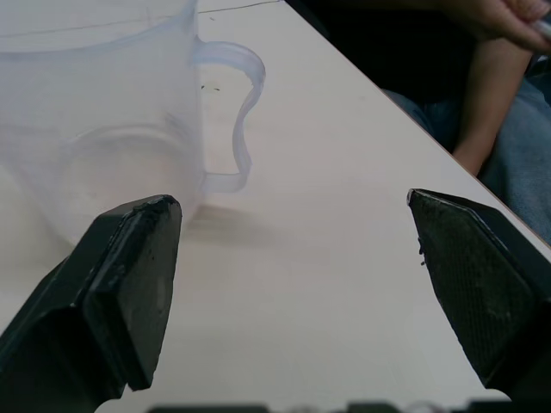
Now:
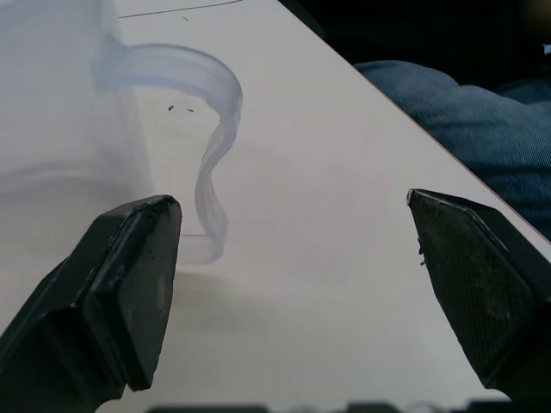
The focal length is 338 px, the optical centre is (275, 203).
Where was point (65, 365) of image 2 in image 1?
on the gripper
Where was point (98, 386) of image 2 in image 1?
on the gripper
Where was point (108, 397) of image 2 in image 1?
on the gripper
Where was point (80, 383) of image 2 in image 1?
on the gripper
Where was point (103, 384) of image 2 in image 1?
on the gripper
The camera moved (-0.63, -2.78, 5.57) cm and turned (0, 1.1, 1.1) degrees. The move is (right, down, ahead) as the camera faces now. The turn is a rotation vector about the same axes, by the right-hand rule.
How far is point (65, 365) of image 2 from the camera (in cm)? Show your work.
In image 1: it moves with the camera, so can't triangulate
Estimated depth ≈ 5.6 cm
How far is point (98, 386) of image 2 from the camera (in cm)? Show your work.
In image 1: it moves with the camera, so can't triangulate
Estimated depth ≈ 6.3 cm
